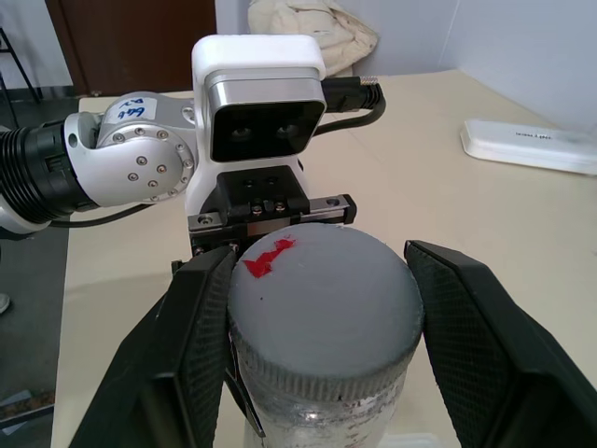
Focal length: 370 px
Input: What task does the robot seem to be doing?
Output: Gripping or handling a lidded container, possibly to open it
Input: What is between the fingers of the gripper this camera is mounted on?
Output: A container with a grey lid
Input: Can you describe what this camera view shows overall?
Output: A container with a grey, ribbed-edge lid marked in red sits between two black gripper fingers, close to the camera. Facing it is a white and black robot arm with a camera-like module, over a pale beige tabletop. A long white case lies on the table to the right, and a cream-coloured cloth item is in the background.
Input: Estimate how far from the lens the surface at x=485, y=91 is. I need it in cm.
Output: ~76.0cm
Input: Relative to the camera, is the surface at x=368, y=45 nearer than the surface at x=285, y=282? True or false?
Output: false
Input: From this vantage point, how far off is the grey ribbed lid at pixel x=321, y=299 (cm)?
Output: ~8.8cm
Input: Distance of the surface at x=176, y=162 from the lens (cm)?
Output: ~22.2cm
